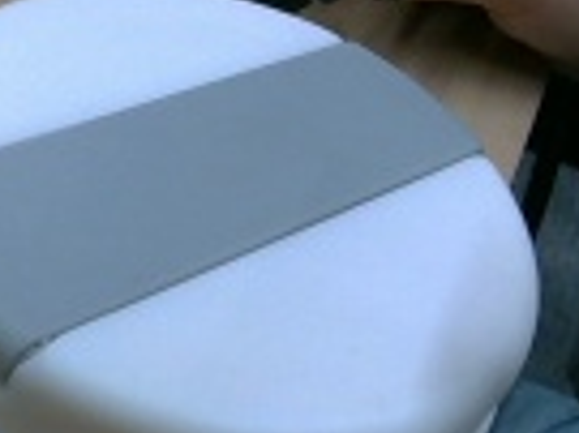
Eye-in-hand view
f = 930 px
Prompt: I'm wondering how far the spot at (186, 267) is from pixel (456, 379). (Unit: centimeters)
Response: Around 3.0cm, point to point.

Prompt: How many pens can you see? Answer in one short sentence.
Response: There are no pens in view.

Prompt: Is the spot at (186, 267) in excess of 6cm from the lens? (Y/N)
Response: Y

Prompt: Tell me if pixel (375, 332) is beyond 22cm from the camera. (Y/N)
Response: N

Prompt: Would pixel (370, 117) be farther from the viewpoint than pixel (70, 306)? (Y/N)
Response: Y

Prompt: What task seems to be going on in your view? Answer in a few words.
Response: Unclear; perhaps approaching a rounded object

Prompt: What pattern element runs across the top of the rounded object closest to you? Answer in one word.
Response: Stripe

